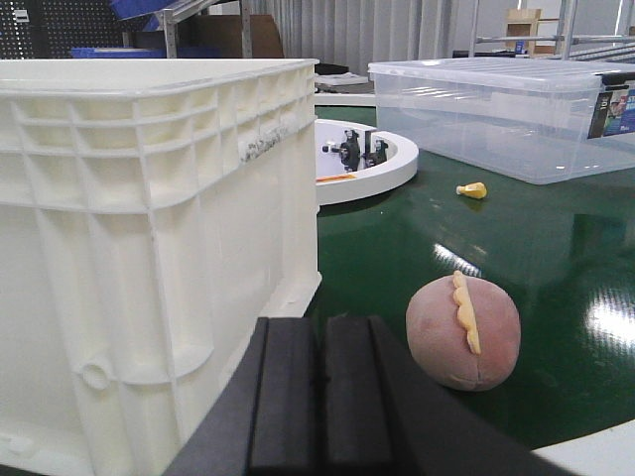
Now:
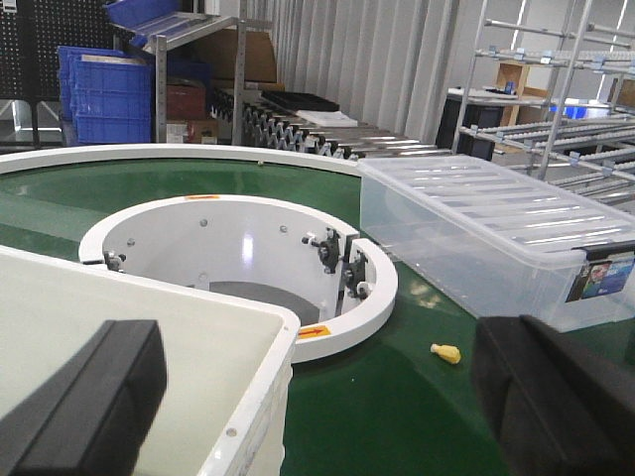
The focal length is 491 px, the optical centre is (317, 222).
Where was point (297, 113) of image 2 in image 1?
hidden
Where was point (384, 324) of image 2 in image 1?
[409, 181]
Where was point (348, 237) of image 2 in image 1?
[367, 132]
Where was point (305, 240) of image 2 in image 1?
[325, 149]
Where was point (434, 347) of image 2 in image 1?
[459, 188]
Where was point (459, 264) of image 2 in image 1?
[478, 125]
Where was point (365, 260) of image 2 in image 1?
[385, 146]
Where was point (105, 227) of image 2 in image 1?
hidden
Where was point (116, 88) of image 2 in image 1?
hidden
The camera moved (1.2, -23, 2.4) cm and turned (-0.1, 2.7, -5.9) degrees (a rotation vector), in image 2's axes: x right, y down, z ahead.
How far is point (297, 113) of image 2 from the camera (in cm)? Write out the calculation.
In image 1: hidden, so can't triangulate
Estimated depth ≈ 293.6 cm
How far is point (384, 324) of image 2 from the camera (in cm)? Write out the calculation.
In image 1: (409, 181)
Lens distortion: small
With the camera's turn undone = (409, 181) rotated by (0.1, -2.7, 5.9) degrees = (389, 189)
Parallax in y = 189 − 324 = -135 px
Pixels from centre = 189 − 222 = -33 px
Depth = (focal length × move down − pixels from centre × move ahead) / parallax = (491 × (-23) − (-33) × 2.4) / (-135) = (-11293 − (-79.2)) / (-135) = -11213.8 / (-135) = 83.1 cm
